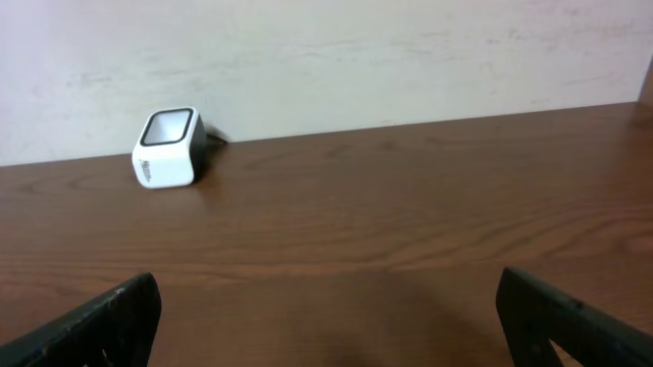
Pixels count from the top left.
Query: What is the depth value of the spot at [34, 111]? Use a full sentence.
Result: The distance between the camera and the spot at [34, 111] comes out to 58.5 cm.
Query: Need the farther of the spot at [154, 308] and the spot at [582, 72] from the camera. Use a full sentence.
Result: Between the spot at [154, 308] and the spot at [582, 72], the greater distance from the camera belongs to the spot at [582, 72].
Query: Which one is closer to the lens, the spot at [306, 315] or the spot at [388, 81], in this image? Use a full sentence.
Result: Comparing how far the spot at [306, 315] and the spot at [388, 81] are from the camera, the nearer is the spot at [306, 315].
